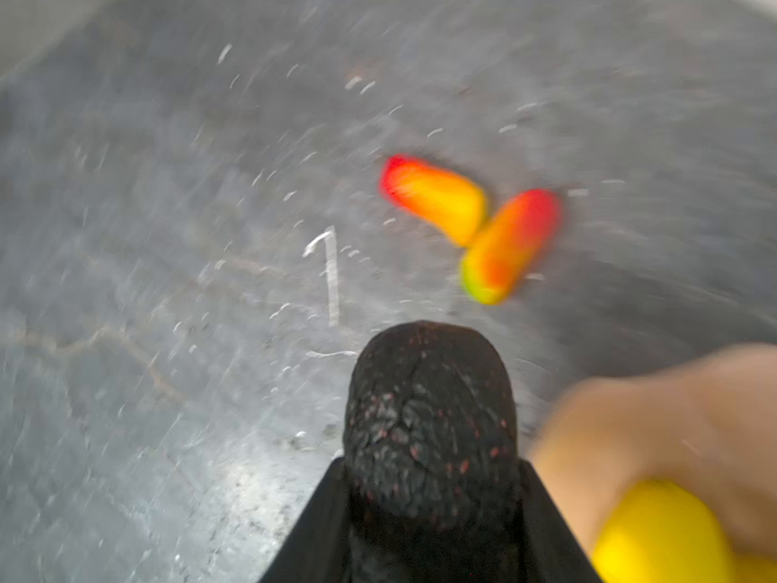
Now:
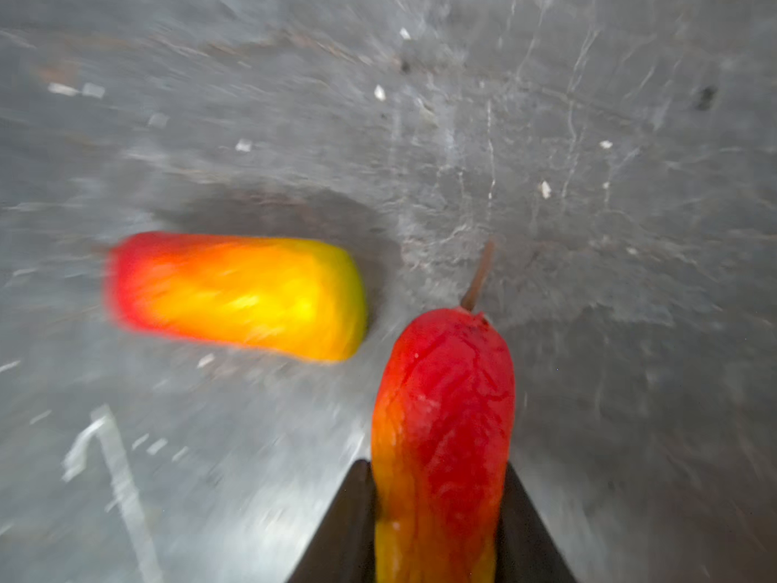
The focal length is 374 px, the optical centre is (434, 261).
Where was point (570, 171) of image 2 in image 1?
[588, 187]
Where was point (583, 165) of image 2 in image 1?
[595, 187]
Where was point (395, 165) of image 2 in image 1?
[506, 160]
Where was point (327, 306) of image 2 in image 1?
[470, 200]
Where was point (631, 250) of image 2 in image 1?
[610, 231]
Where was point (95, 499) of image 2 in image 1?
[315, 268]
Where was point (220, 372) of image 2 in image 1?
[394, 228]
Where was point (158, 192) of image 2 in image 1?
[388, 139]
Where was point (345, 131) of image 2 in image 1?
[487, 139]
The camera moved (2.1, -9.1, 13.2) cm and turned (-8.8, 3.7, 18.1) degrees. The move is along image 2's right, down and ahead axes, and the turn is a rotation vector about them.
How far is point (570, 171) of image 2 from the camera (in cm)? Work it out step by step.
Same point in image 1: (588, 187)
Lens distortion: small
Without the rotation = (588, 187) rotated by (8.8, -3.7, -18.1) degrees = (528, 86)
Disparity in y = 86 - 171 = -85 px
Pixels from centre = 86 - 261 = -175 px
Depth = (focal length · move down - pixels from centre · move ahead) / disparity = (374 · (-9.1) - (-175) · 13.2) / (-85) = (-3403.4 - (-2310)) / (-85) = -1093.4 / (-85) = 12.9 cm
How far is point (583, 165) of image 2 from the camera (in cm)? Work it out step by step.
Same point in image 1: (595, 187)
Lens distortion: small
Without the rotation = (595, 187) rotated by (8.8, -3.7, -18.1) degrees = (534, 83)
Disparity in y = 83 - 165 = -82 px
Pixels from centre = 83 - 261 = -178 px
Depth = (focal length · move down - pixels from centre · move ahead) / disparity = (374 · (-9.1) - (-178) · 13.2) / (-82) = (-3403.4 - (-2349.6)) / (-82) = -1053.8 / (-82) = 12.9 cm
